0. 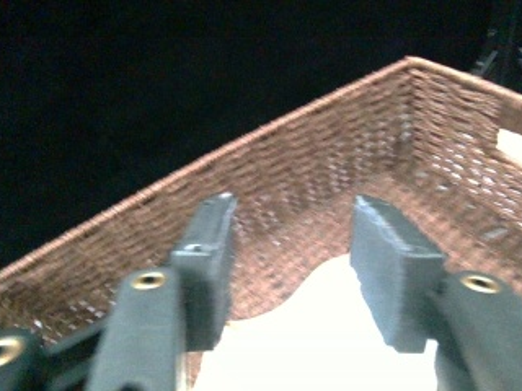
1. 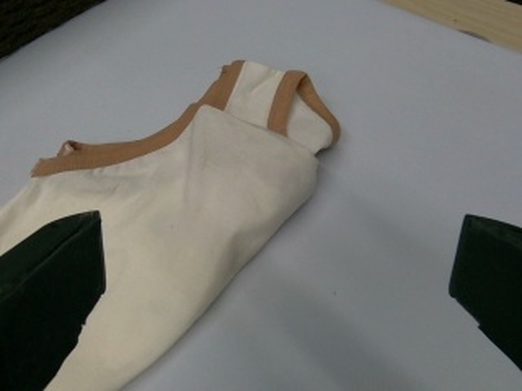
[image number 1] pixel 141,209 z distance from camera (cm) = 22.1
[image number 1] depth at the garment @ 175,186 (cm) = 22.5
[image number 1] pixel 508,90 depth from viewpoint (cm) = 26.7
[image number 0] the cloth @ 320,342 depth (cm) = 26.9
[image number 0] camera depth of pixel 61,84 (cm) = 74.8
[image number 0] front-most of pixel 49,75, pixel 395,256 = pixel 395,256
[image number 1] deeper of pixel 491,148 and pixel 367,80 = pixel 367,80
